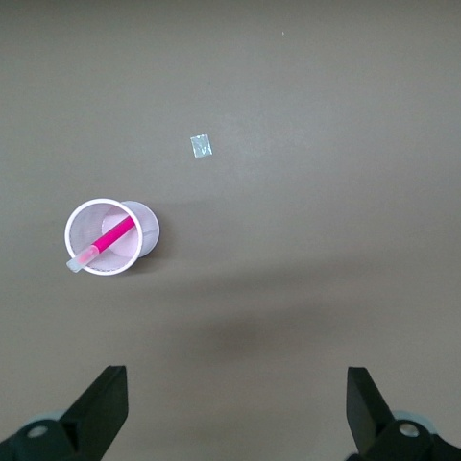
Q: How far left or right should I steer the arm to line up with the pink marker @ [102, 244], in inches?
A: Left: 7.3 inches
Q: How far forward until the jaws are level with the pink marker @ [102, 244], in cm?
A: 28.9 centimetres
